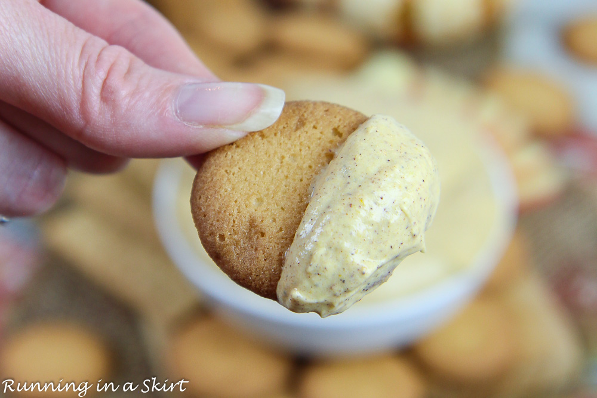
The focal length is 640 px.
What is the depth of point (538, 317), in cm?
22.9
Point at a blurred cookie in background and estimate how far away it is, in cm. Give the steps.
Position in the image: (470, 345)
Edges: (425, 367), (510, 326)
Size in the image = √((510 − 425)² + (367 − 326)²) = 94 px
Actual size ≈ 3.1 cm
Distance = focal length × actual size / size in the image = 640 × 3.1 / 94 = 21.1 cm
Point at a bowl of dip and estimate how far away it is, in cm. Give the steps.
Position in the image: (417, 277)
Edges: (205, 295), (512, 187)
Size in the image = √((512 − 205)² + (295 − 187)²) = 325 px
Actual size ≈ 10.5 cm
Distance = focal length × actual size / size in the image = 640 × 10.5 / 325 = 20.7 cm
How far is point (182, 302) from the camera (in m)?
0.22
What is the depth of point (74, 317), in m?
0.22
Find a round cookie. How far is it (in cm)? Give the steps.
Position in the image: (264, 190)
Edges: (218, 265), (322, 102)
Size in the image = √((322 − 218)² + (265 − 102)²) = 193 px
Actual size ≈ 3.9 cm
Distance = focal length × actual size / size in the image = 640 × 3.9 / 193 = 12.9 cm
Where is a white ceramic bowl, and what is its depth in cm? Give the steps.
Position in the image: (357, 318)
Edges: (181, 270), (479, 285)
Size in the image = √((479 − 181)² + (285 − 270)²) = 298 px
Actual size ≈ 9.3 cm
Distance = focal length × actual size / size in the image = 640 × 9.3 / 298 = 20.0 cm
